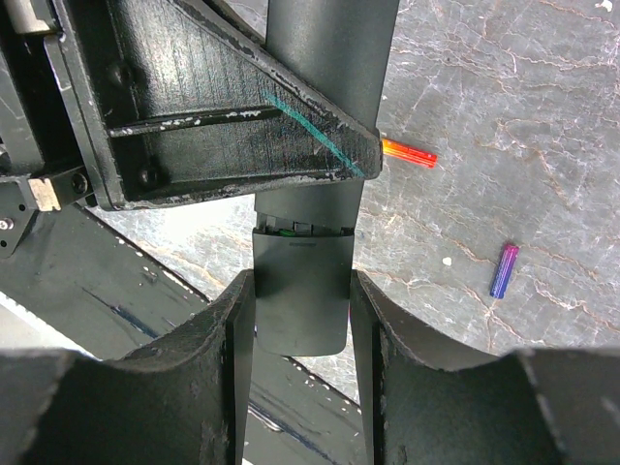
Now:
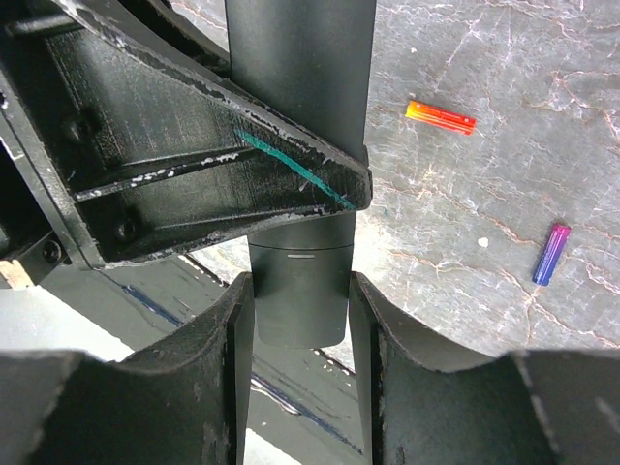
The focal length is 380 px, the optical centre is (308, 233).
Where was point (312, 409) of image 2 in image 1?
[294, 426]
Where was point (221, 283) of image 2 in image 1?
[209, 302]
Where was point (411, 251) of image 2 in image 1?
[385, 270]
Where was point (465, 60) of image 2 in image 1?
[427, 107]
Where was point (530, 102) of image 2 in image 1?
[480, 142]
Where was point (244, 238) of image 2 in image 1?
[233, 259]
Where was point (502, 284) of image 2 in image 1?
[464, 298]
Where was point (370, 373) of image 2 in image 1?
on the gripper
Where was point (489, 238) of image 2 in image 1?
[452, 258]
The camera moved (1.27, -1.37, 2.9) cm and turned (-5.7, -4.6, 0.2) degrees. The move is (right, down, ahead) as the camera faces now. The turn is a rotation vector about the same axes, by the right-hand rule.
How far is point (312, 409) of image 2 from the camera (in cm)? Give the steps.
In image 1: (294, 426)
Lens distortion: small
Corrected for the turn = (294, 426) rotated by (5.7, 4.6, -0.2) degrees = (325, 381)
Shift in y = 381 − 409 = -28 px
Pixels from centre = 381 − 233 = 148 px
Depth = (focal length × move down − pixels from centre × move ahead) / shift = (380 × (-1.37) − 148 × 2.9) / (-28) = (-520.6 − 429.2) / (-28) = -949.8 / (-28) = 33.9 cm
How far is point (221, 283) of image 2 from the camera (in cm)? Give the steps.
In image 1: (209, 302)
Lens distortion: small
Corrected for the turn = (209, 302) rotated by (5.7, 4.6, -0.2) degrees = (242, 263)
Shift in x = 242 − 221 = 21 px
Pixels from centre = 242 − 308 = -66 px
Depth = (focal length × move right − pixels from centre × move ahead) / shift = (380 × 1.27 − (-66) × 2.9) / 21 = (482.6 − (-191.4)) / 21 = 674 / 21 = 32.1 cm
